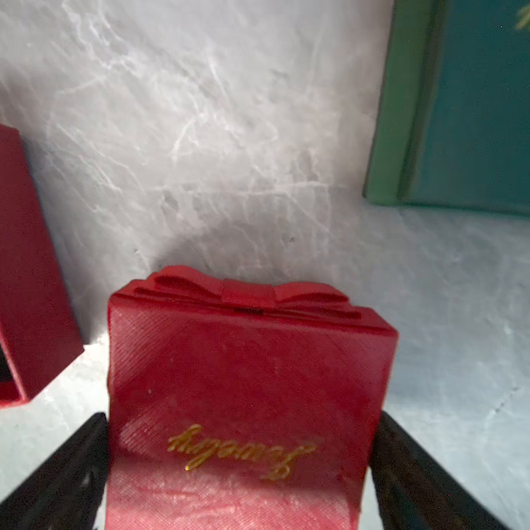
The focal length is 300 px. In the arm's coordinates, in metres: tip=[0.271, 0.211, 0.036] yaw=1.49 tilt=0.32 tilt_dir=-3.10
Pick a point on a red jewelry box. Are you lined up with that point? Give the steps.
Red jewelry box: pixel (249, 376)
Going straight down, the gripper lands at: (240, 428)
Error right in the picture ≈ 0.002 m
Error up in the picture ≈ 0.020 m
Picture right, in the arm's axes = (cos(yaw), sin(yaw)) = (cos(1.49), sin(1.49)) = (0.081, 0.997)
Picture up, in the arm's axes = (-sin(yaw), cos(yaw)) = (-0.997, 0.081)
Move = error right × picture right + error up × picture up = 0.002 × (0.081, 0.997) + 0.020 × (-0.997, 0.081) = (-0.020, 0.004) m
Goal = tip + move = (0.271, 0.211) + (-0.020, 0.004) = (0.251, 0.215) m
Length of the move = √((-0.020)² + 0.004²) = 0.02040 m
Lined up (within 0.02 m)? 0.02040 ≥ 0.02, so no
